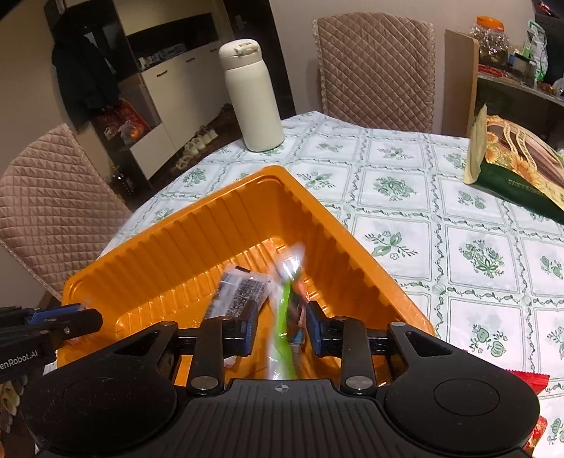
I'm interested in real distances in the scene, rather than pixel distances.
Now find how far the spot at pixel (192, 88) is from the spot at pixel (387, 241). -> roughly 2.469 metres
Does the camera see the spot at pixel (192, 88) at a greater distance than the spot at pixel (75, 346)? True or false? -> true
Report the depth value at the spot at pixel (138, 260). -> roughly 0.235 metres
